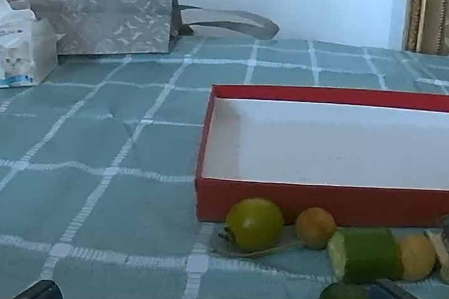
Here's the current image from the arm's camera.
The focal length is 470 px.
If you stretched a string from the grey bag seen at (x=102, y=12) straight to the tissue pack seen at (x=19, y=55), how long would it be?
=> Roughly 16.0cm
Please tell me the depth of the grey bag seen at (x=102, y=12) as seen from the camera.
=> Roughly 65.3cm
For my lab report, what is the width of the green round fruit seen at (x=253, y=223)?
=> Roughly 3.5cm
